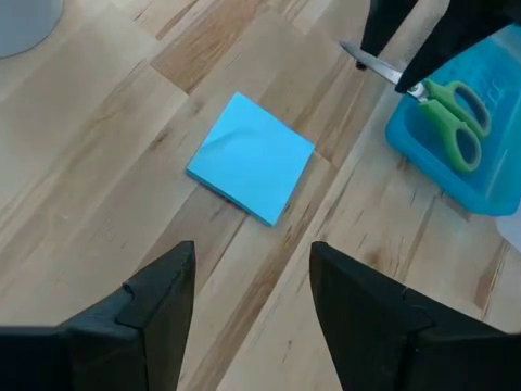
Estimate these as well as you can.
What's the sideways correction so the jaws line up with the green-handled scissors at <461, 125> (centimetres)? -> right by 19.8
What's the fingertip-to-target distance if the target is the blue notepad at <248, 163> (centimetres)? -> 16.1
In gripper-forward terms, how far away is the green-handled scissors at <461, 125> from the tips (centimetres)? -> 21.8
